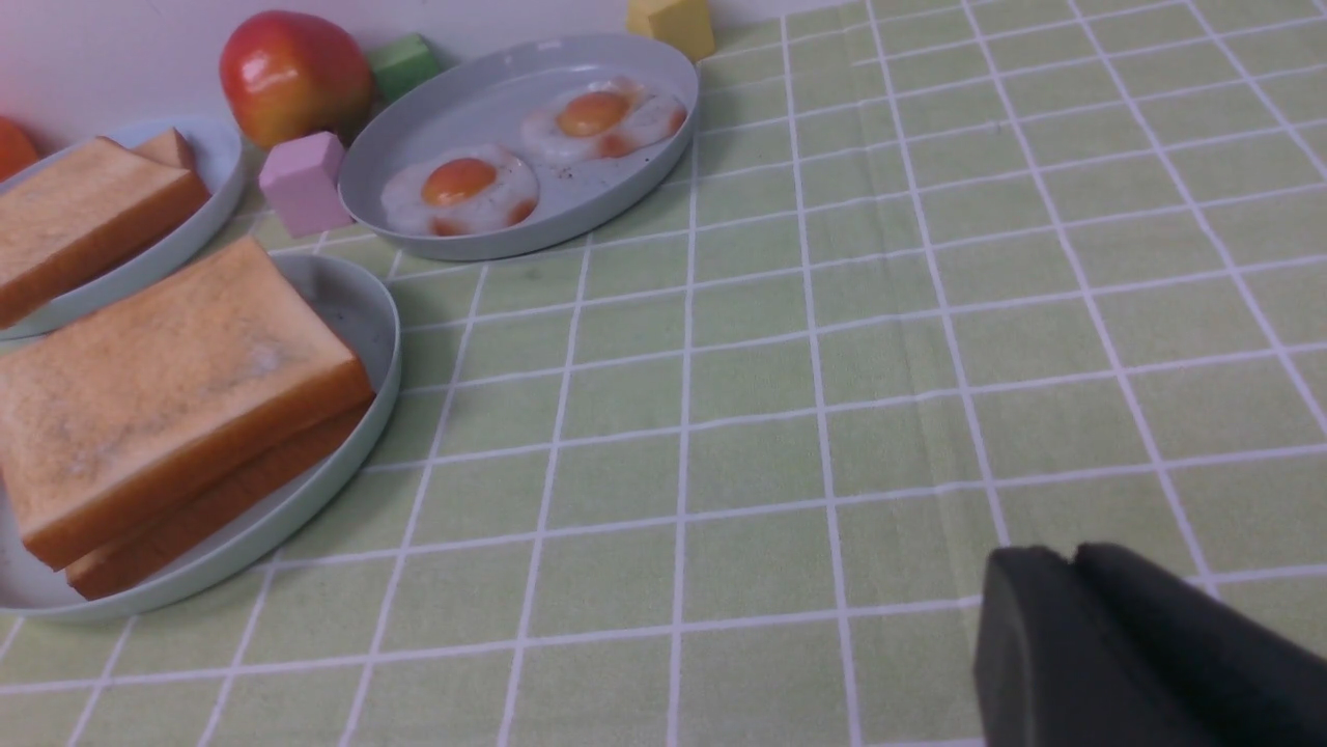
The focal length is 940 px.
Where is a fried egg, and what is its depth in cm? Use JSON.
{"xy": [462, 193], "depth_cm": 46.6}
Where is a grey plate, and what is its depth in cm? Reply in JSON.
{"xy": [468, 107], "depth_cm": 54.0}
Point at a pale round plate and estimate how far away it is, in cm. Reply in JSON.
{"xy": [209, 133], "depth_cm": 57.7}
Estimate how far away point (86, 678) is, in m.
0.313
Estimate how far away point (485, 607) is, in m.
0.297
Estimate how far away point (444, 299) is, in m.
0.422
